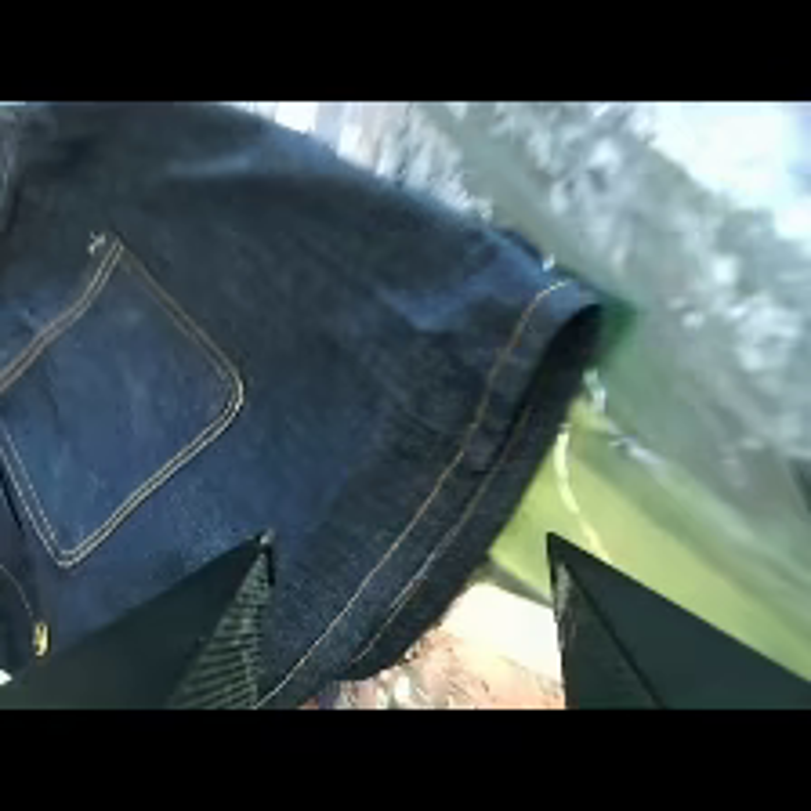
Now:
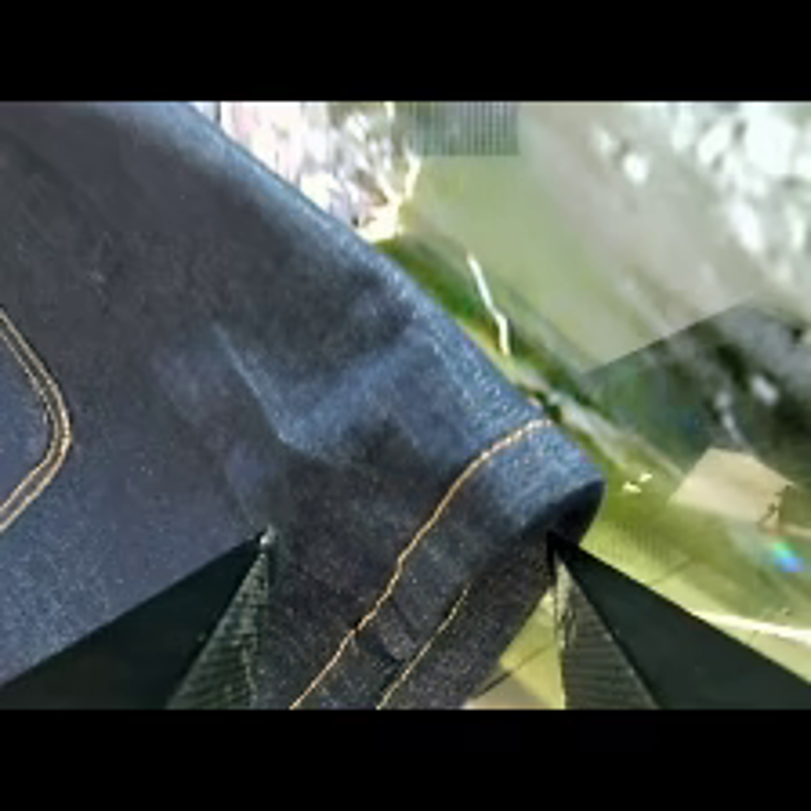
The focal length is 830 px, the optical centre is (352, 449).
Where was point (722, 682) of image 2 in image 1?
on the gripper
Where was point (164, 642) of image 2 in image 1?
on the gripper
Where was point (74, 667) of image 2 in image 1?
on the gripper
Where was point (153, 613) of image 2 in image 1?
on the gripper
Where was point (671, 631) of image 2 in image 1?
on the gripper
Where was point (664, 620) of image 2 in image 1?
on the gripper
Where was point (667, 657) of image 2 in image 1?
on the gripper
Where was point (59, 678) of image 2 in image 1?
on the gripper
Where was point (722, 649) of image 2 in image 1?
on the gripper
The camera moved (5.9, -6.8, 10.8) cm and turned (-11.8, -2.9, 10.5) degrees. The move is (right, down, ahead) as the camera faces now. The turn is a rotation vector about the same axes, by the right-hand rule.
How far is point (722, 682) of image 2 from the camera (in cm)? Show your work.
Match in image 1: it moves with the camera, so can't triangulate
Depth ~ 11.2 cm
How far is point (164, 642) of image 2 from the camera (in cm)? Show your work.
Match in image 1: it moves with the camera, so can't triangulate
Depth ~ 12.3 cm
